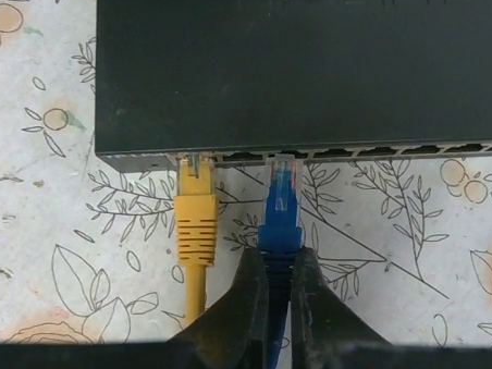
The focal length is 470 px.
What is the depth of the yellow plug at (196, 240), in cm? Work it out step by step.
True size ≈ 1.1 cm
Opposite edges: (177, 240), (216, 240)
Apparent size = 216 − 177 = 39 px
Depth = focal length × true size ÷ apparent size = 470 × 1.1 ÷ 39 = 13.3 cm
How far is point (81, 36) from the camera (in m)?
0.17
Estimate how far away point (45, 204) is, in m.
0.16
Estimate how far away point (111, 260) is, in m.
0.16
